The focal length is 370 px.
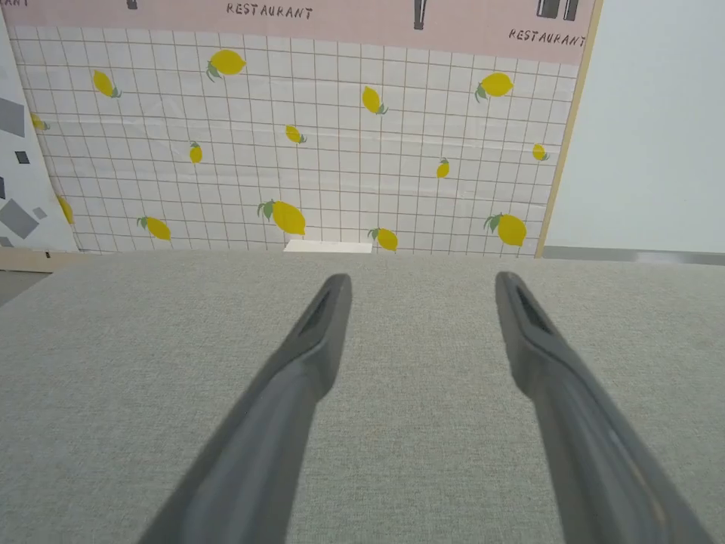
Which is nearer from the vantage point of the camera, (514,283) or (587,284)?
(514,283)

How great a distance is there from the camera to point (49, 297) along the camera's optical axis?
404mm

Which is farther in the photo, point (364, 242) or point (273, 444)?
point (364, 242)

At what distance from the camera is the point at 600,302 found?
36.0cm

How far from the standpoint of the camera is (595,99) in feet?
2.967

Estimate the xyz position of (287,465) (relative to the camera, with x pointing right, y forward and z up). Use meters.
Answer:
(-0.013, 0.068, -0.035)

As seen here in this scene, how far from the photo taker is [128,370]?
29.5 centimetres

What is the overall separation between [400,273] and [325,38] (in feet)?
2.050

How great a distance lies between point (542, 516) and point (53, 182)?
123.8 cm

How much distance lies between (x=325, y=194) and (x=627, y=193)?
910mm

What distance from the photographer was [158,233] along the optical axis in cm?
104.5

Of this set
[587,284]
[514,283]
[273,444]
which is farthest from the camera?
[587,284]

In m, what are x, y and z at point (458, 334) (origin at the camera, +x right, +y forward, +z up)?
(0.083, 0.315, -0.054)

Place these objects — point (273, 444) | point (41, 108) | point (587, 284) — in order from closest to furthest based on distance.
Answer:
point (273, 444)
point (587, 284)
point (41, 108)

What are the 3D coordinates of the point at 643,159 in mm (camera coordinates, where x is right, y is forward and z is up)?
(826, 970, 332)

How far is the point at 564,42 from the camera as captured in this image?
2.417 ft

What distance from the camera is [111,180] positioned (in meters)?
0.977

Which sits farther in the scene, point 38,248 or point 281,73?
point 38,248

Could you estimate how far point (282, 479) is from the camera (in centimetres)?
6.6

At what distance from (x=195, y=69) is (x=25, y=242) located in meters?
0.721

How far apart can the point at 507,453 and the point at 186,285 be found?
0.341 metres

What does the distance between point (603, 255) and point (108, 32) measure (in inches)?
57.18

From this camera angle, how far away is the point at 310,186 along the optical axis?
941 mm
